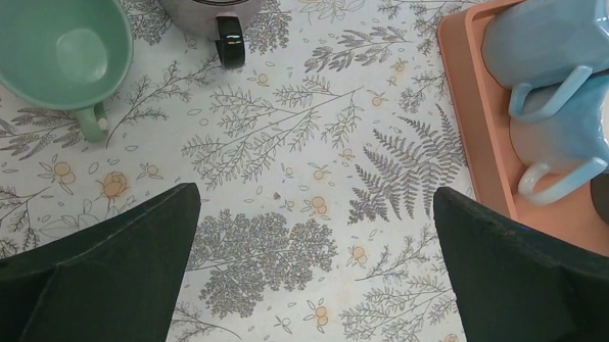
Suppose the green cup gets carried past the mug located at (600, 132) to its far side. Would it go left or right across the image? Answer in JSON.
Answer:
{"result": "right"}
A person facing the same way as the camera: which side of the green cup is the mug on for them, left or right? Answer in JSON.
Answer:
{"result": "right"}
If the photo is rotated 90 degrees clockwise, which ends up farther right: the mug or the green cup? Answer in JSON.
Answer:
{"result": "the green cup"}
